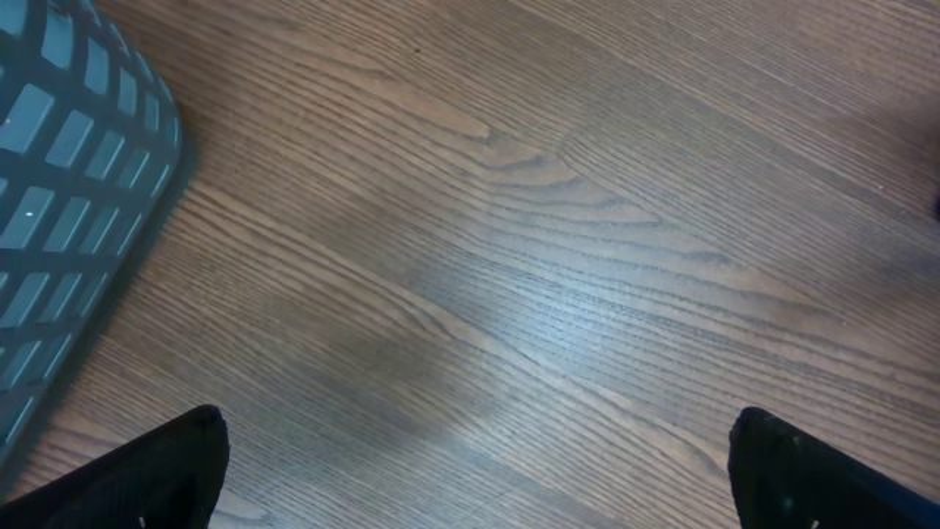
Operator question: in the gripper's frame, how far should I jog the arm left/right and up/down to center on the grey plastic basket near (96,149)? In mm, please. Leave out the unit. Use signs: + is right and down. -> [-160, -29]
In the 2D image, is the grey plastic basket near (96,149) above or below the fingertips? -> above
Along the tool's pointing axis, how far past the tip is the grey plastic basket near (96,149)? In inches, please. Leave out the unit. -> 5.2
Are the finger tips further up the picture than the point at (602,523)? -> yes
